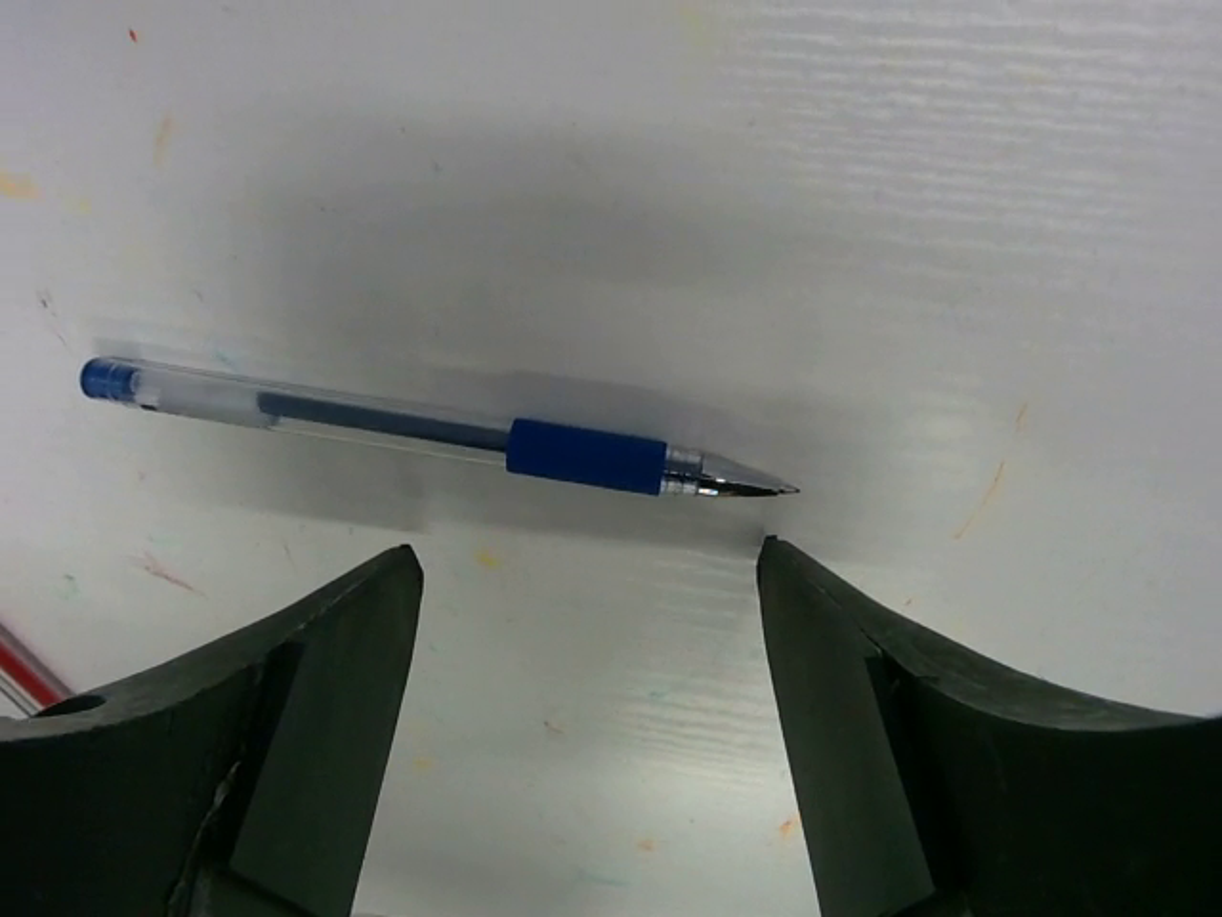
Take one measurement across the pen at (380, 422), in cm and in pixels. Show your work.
Physical span ≈ 13.9 cm
Edges: (81, 373), (795, 490)
Span in the image = √((795 - 81)² + (490 - 373)²) = 724 px
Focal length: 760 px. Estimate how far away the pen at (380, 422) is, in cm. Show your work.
Depth = focal length × physical span / span in the image = 760 × 13.9 / 724 = 14.6 cm
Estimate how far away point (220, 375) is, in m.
0.145
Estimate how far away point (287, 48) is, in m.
0.117
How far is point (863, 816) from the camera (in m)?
0.089
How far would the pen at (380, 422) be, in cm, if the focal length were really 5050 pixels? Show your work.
Depth = focal length × physical span / span in the image = 5050 × 13.9 / 724 = 97.0 cm
